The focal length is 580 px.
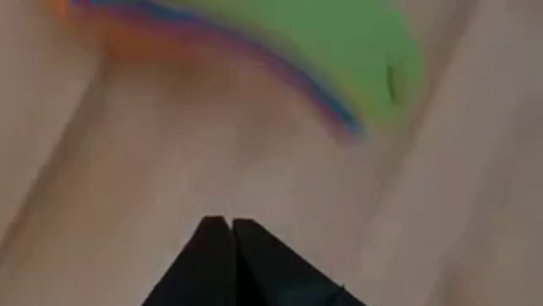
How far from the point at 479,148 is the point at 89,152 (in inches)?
7.37

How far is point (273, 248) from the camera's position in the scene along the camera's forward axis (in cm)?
9.2

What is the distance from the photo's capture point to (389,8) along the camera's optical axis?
0.884 feet

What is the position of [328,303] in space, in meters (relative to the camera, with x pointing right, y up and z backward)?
(0.007, -0.019, -0.073)

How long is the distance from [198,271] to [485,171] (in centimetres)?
24.5

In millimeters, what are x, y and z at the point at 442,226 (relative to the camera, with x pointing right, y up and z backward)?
(79, -35, -287)

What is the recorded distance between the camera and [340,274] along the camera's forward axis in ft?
0.86

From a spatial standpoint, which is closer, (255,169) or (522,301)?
(255,169)

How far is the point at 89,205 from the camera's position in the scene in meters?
0.21

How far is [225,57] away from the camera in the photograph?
0.24m

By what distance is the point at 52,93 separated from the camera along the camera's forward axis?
0.20 m

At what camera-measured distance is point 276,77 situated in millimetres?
246

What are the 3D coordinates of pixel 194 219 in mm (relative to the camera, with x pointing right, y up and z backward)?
(-31, -27, -232)

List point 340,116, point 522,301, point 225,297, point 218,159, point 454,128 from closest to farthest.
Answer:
point 225,297 → point 218,159 → point 340,116 → point 454,128 → point 522,301

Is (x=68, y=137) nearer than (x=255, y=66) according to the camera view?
Yes

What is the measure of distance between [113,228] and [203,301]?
0.16m

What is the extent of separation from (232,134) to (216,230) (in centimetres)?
14.1

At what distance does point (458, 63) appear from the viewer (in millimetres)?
288

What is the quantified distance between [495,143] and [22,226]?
0.22 m

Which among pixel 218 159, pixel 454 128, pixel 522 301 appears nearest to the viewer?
pixel 218 159

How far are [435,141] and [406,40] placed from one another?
4.9cm

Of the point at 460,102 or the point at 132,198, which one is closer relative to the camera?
the point at 132,198

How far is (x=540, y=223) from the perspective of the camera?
31.4cm
